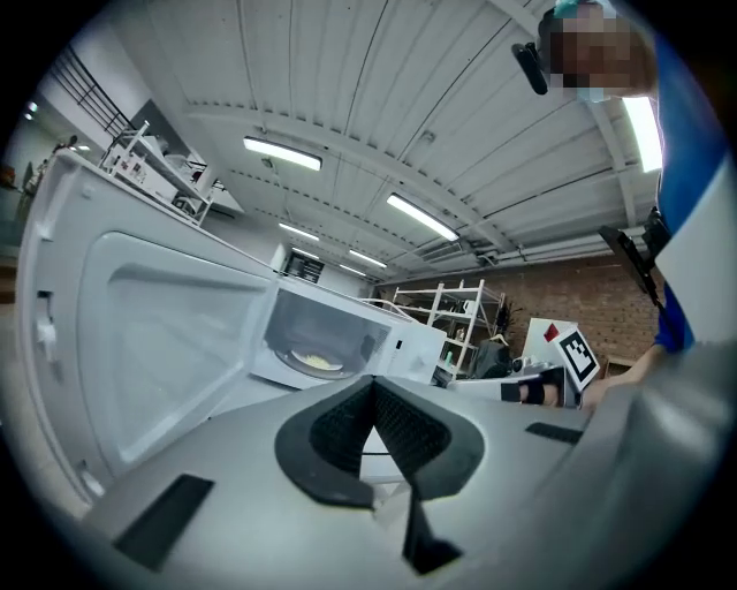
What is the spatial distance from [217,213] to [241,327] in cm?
567.0

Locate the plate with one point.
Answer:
[314, 362]

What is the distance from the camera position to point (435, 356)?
40.4 cm

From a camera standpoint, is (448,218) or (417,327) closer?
(417,327)

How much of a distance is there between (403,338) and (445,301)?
3.124 metres

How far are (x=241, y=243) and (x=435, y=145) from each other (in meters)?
4.703

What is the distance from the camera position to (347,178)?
249.5 centimetres

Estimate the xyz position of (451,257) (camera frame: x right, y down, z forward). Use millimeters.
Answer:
(1619, -684, 3195)

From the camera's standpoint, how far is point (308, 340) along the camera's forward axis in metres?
0.586

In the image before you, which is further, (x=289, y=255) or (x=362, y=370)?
(x=289, y=255)

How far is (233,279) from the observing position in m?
0.178

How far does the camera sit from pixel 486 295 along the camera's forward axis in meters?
2.309

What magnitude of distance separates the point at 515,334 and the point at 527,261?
1.143 m

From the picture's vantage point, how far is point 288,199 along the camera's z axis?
11.378 ft

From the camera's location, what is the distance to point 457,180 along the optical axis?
5.993 feet

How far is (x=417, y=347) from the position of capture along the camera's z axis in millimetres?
394

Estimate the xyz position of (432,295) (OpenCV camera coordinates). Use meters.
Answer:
(1.276, 0.066, 3.408)

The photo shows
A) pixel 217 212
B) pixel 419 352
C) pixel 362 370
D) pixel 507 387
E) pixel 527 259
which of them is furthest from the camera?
pixel 217 212
